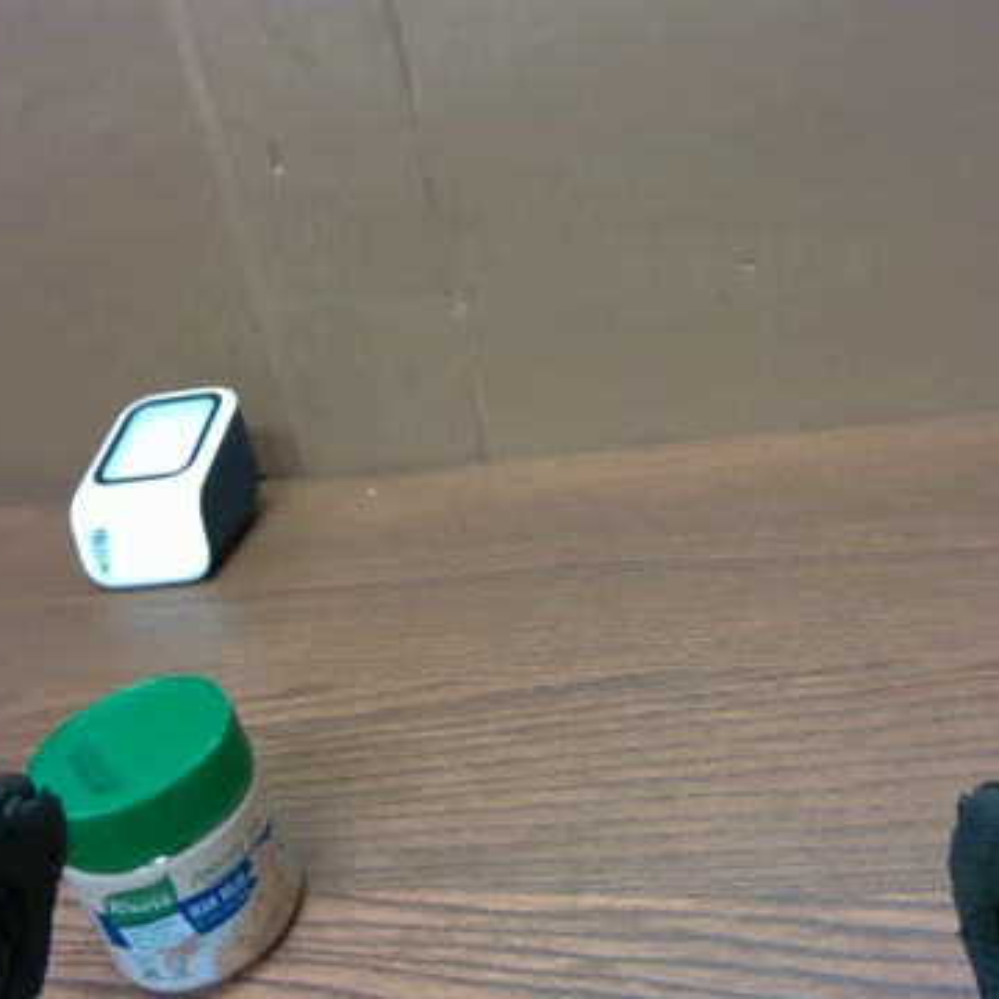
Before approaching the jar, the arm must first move 0.106 metres left and 0.146 metres down.
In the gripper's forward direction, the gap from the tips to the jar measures 0.129 metres.
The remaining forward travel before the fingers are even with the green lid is 0.146 metres.
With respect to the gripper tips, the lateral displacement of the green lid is 0.118 metres left.
